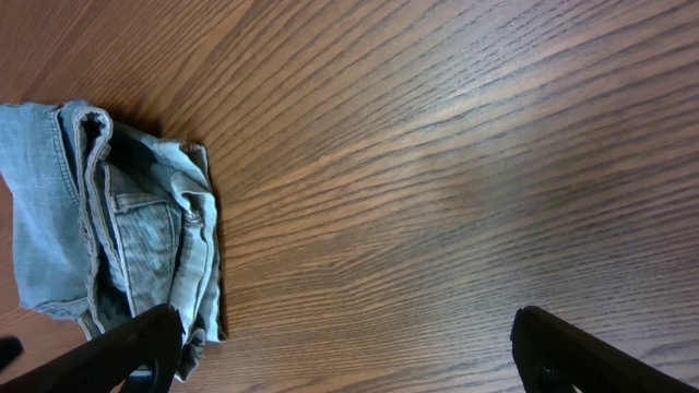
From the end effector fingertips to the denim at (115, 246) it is 23 centimeters.
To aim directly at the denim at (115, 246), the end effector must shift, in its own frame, down.
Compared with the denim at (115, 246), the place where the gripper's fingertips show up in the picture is lower.
